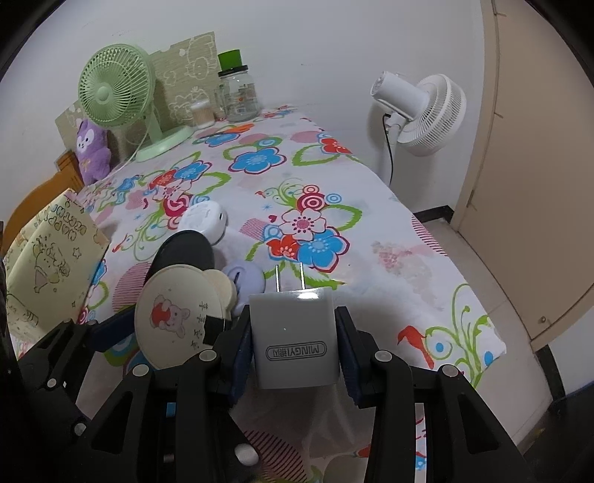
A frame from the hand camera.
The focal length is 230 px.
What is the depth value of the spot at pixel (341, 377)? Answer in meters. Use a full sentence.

From the lens, the spot at pixel (341, 377) is about 0.110 m away.

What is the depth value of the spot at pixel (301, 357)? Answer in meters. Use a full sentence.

From the lens, the spot at pixel (301, 357) is about 0.092 m away.

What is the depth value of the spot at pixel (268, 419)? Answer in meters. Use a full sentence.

From the lens, the spot at pixel (268, 419) is about 0.100 m away.

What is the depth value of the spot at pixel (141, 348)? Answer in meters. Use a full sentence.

From the lens, the spot at pixel (141, 348) is about 0.118 m away.

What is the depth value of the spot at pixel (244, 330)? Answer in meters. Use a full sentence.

From the lens, the spot at pixel (244, 330) is about 0.094 m away.

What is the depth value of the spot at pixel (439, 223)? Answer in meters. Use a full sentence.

From the lens, the spot at pixel (439, 223) is about 1.142 m away.

